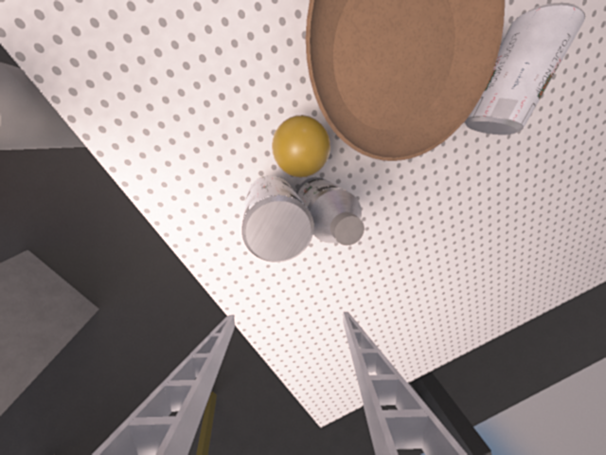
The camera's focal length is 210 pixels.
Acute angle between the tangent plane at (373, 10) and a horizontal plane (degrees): 0
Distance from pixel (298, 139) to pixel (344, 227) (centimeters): 10.0
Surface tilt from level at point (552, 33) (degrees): 29
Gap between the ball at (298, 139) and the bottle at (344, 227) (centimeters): 1.1
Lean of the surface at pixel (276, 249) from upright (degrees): 90
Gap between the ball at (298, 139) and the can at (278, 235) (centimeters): 1.1
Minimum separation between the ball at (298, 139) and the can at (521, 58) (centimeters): 20.4
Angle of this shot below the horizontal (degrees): 65
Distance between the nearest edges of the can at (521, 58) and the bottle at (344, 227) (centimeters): 20.2
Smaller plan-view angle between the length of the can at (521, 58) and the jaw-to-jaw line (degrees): 72
